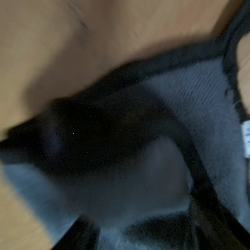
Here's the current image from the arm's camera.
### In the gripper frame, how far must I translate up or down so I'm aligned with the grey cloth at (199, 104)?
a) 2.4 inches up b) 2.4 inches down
a

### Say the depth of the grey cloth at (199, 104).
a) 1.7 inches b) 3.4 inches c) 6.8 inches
b

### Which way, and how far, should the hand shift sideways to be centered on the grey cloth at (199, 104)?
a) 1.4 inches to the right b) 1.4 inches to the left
a

